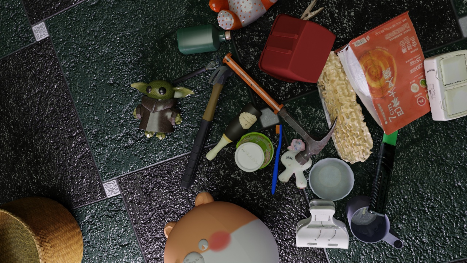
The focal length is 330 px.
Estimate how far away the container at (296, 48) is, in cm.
79.4
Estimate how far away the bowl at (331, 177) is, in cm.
82.6
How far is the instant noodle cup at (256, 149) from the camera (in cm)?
82.5
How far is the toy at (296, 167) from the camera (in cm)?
84.1
